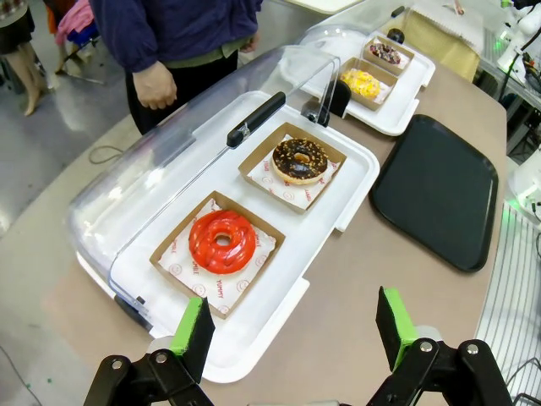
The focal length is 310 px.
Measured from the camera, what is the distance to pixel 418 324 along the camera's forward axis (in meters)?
0.41

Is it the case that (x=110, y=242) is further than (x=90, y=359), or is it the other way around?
(x=90, y=359)

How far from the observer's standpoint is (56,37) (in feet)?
5.17

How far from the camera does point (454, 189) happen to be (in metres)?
0.56

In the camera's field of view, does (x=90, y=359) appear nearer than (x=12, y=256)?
Yes

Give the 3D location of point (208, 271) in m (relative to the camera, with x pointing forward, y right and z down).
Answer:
(0.414, -0.086, 0.089)

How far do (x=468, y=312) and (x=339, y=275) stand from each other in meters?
0.25

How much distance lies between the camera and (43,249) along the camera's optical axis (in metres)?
1.31

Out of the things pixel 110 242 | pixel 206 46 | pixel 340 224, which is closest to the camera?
pixel 110 242

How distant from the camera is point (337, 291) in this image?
42.6 cm

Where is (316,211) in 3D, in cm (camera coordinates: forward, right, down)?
(48.5, 7.4, 0.7)

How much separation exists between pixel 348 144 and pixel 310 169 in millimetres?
108

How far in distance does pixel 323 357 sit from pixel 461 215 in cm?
38.7

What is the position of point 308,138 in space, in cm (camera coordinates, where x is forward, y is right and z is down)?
(54.0, 6.9, -12.5)

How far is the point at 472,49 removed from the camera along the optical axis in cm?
115.2

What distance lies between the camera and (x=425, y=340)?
0.284ft

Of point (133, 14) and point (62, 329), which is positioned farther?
point (133, 14)

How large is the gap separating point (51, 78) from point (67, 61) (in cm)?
21.2

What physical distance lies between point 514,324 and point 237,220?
0.72 m

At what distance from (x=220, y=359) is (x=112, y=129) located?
183.4 cm

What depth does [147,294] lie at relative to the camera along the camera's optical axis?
0.38 metres

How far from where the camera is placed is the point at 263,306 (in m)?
0.40

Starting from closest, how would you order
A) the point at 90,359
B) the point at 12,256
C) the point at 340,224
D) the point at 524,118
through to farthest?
the point at 90,359 < the point at 340,224 < the point at 12,256 < the point at 524,118
